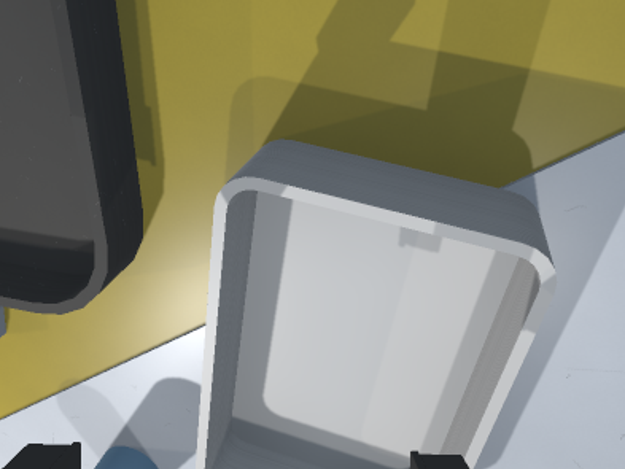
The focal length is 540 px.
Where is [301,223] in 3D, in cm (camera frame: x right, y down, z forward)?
(-0.3, -0.3, 16.6)

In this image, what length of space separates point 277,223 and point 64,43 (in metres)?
0.08

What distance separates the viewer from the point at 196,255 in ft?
0.62

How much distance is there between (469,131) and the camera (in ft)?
0.48

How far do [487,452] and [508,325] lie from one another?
7.2 centimetres

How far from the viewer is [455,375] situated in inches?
7.05

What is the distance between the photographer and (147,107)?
0.17 metres

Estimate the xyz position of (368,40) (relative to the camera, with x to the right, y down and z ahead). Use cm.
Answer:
(1.5, -5.1, 14.1)

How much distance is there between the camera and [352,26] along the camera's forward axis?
14.0cm

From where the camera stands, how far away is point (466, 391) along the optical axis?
0.584 ft

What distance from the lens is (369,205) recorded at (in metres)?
0.13

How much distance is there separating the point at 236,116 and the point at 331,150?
0.100 feet

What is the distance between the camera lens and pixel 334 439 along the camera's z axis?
8.15 inches

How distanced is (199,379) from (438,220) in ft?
0.42

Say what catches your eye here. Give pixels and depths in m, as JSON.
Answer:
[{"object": "tray", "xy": [358, 331], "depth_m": 0.180}]
